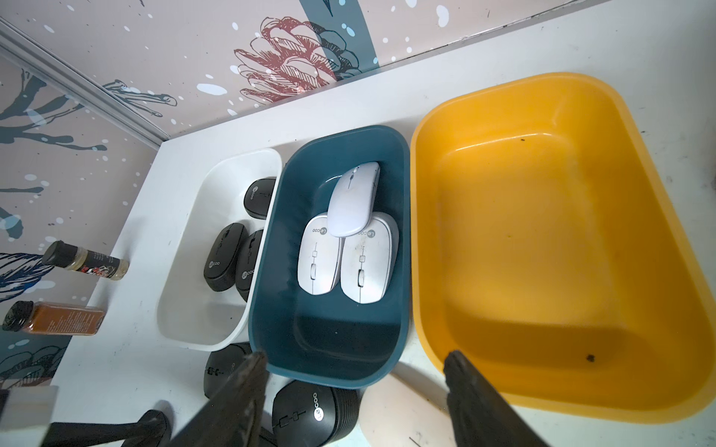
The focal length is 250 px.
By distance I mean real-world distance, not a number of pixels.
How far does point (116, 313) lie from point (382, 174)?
541 mm

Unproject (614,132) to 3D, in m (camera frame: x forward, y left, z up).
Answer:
(0.198, -0.205, 0.066)

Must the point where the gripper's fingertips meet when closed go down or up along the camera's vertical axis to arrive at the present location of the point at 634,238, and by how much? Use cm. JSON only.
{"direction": "up", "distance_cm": 3.8}

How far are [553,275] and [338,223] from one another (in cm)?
20.8

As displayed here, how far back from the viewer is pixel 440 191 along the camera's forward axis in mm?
292

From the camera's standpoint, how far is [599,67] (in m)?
0.276

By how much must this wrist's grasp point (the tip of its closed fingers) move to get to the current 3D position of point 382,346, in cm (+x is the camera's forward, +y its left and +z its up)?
(15.7, -2.6, -6.8)

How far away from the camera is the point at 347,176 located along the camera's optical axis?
0.314 metres

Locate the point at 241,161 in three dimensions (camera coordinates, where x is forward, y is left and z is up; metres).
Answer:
(0.392, 0.178, 0.086)

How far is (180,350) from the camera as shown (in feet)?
1.210

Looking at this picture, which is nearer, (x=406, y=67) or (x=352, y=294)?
(x=352, y=294)

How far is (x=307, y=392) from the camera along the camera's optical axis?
24.4cm

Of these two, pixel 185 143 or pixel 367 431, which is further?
pixel 185 143

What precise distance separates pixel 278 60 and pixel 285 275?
1.280 ft

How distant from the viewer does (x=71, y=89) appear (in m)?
0.548

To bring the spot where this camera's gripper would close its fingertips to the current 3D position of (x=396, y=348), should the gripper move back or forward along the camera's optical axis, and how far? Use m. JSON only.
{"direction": "forward", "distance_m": 0.094}

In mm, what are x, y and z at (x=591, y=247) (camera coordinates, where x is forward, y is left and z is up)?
(219, -206, -22)

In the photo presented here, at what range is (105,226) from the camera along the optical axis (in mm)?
599

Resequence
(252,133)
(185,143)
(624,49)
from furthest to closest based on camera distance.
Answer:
(185,143)
(252,133)
(624,49)

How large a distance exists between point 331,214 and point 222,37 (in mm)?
404

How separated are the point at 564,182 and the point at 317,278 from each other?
272 millimetres

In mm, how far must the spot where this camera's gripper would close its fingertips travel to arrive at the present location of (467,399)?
38

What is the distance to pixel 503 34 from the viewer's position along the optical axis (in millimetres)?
347

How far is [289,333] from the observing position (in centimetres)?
28.6

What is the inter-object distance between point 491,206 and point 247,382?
0.866 ft

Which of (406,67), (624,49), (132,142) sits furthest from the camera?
(132,142)

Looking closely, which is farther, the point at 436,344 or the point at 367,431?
the point at 367,431
